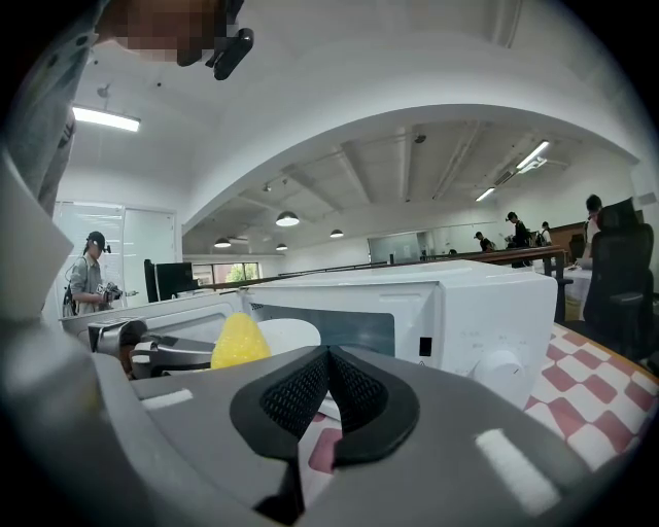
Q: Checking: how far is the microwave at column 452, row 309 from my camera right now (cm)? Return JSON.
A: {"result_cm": 9.4}
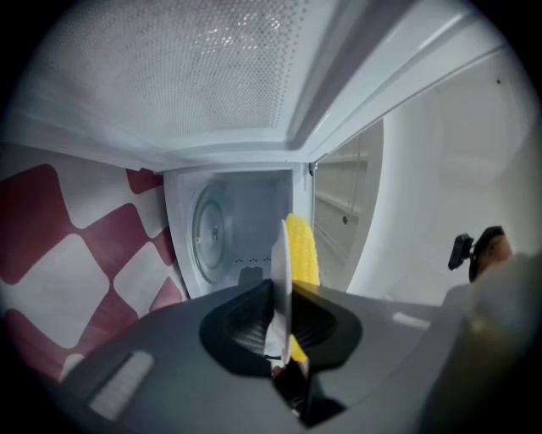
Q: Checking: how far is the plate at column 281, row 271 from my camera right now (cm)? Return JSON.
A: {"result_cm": 9.5}
